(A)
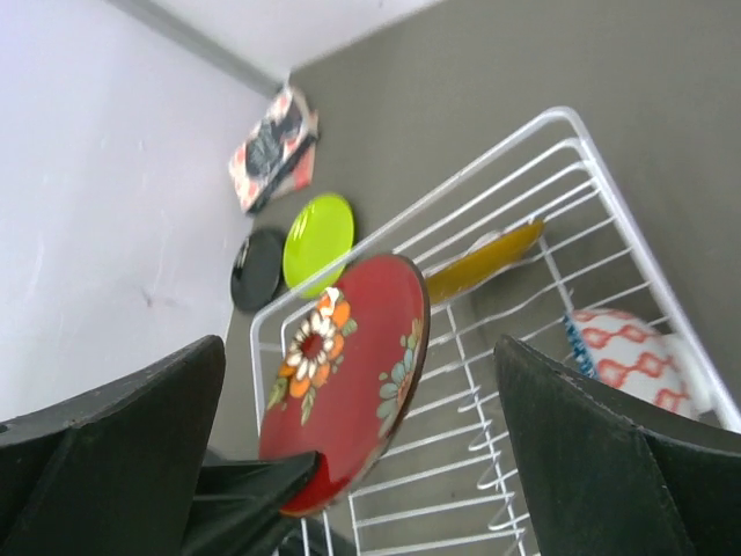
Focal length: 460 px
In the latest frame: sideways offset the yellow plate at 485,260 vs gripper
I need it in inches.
3.5 inches right
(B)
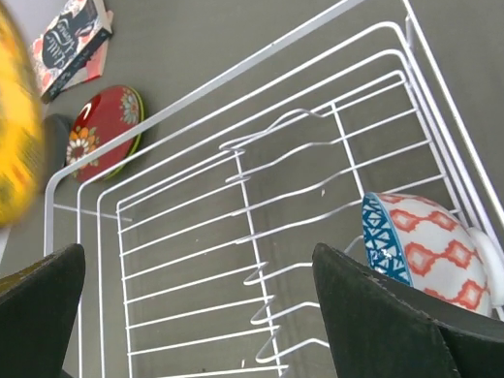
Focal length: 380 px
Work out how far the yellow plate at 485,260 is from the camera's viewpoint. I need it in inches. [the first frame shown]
13.3 inches
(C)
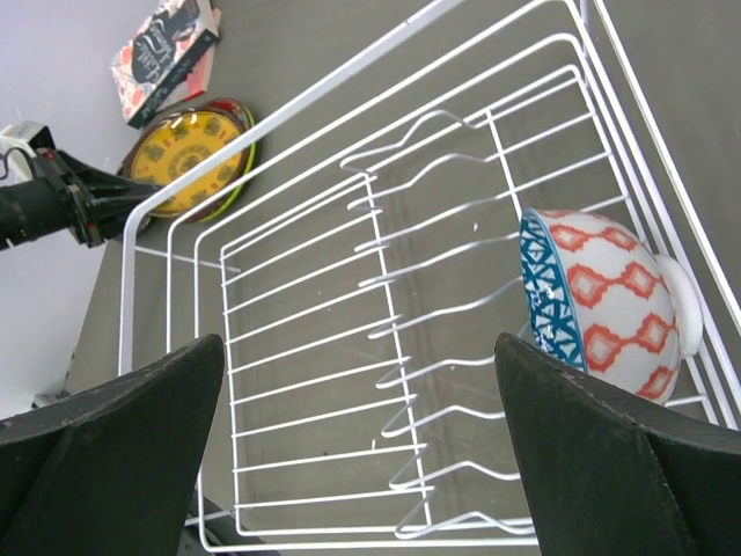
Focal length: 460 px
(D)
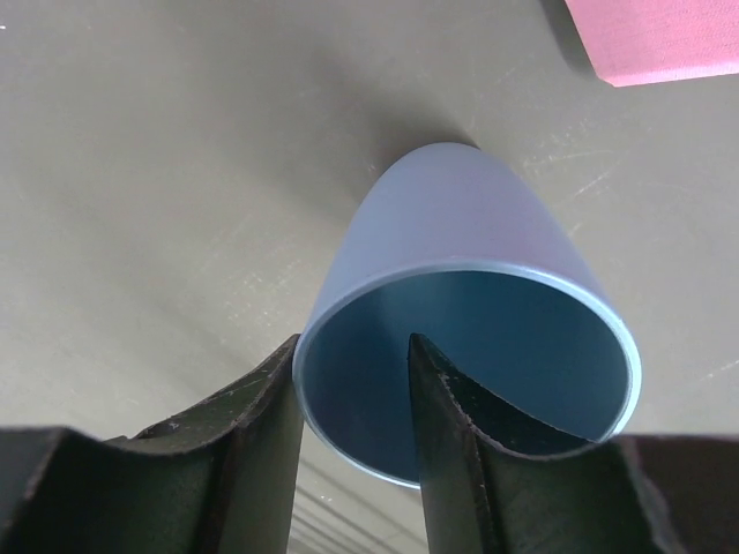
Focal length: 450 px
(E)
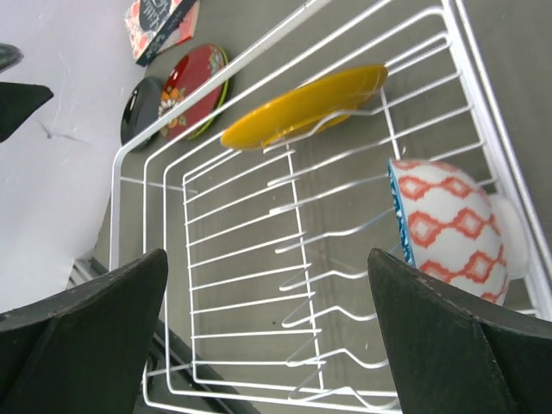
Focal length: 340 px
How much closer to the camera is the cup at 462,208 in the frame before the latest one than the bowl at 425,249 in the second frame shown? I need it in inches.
3.1 inches
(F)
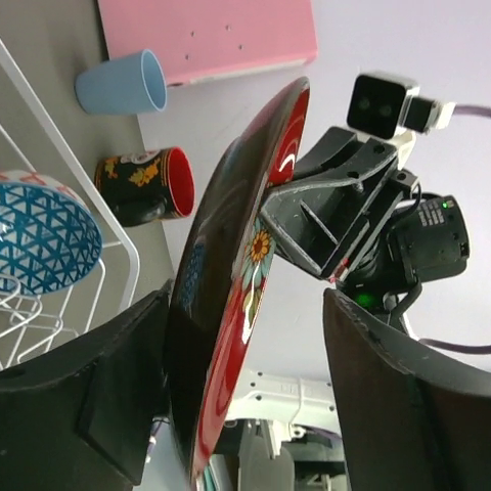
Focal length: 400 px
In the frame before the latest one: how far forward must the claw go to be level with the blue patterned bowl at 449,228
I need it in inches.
0.6 inches
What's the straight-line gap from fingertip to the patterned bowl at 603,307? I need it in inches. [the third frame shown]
3.7 inches
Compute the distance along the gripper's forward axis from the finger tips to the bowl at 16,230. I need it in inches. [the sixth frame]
4.9 inches
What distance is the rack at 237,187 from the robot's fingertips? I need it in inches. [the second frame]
11.2 inches
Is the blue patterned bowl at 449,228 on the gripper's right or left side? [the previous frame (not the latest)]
right
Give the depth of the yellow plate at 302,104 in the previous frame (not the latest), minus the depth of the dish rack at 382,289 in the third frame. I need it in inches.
-5.7 inches
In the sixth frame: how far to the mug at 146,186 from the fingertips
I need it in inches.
16.6 inches
